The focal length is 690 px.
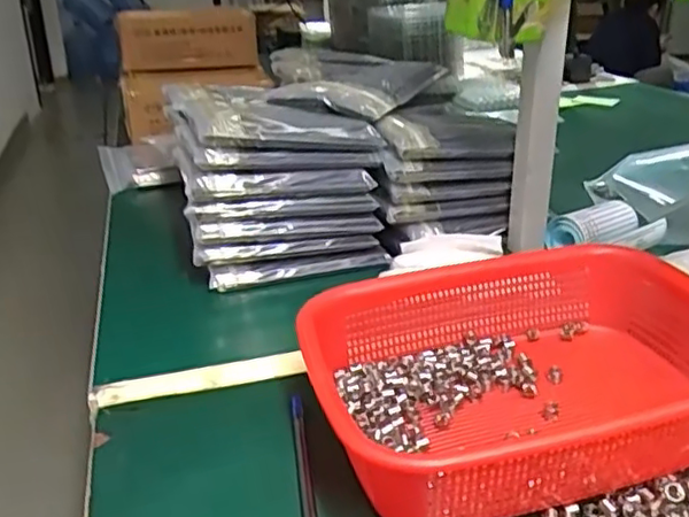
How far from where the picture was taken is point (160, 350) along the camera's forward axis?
743 mm

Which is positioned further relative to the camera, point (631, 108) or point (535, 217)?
point (631, 108)

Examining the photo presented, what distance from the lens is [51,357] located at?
2157mm

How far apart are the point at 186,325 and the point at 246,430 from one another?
0.273 m

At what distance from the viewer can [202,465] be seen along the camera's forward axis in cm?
45.7

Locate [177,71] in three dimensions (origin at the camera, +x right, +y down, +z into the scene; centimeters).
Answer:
(-36.6, -41.1, 153.3)

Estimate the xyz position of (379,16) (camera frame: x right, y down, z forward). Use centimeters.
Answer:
(10.3, -70.7, 201.3)

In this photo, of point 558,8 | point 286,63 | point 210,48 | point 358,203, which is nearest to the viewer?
point 558,8

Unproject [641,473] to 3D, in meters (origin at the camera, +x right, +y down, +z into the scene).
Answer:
(0.182, 0.132, 0.418)

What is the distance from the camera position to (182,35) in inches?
57.54

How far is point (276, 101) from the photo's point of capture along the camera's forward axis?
0.797m

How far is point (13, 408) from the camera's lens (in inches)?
80.77

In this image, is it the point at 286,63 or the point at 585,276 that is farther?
the point at 286,63

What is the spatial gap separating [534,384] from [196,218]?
0.366 metres

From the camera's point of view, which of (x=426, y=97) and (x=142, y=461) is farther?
(x=426, y=97)

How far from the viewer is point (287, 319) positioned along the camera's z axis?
2.435 feet

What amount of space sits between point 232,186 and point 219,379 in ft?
0.695

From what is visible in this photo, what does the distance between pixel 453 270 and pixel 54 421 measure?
1.857 meters

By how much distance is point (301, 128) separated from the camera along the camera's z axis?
0.704 metres

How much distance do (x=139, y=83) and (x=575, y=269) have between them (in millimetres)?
1038

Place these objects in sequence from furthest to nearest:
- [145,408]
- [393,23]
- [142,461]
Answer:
1. [393,23]
2. [145,408]
3. [142,461]

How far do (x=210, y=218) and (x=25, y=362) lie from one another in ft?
5.549

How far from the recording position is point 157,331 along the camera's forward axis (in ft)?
2.418
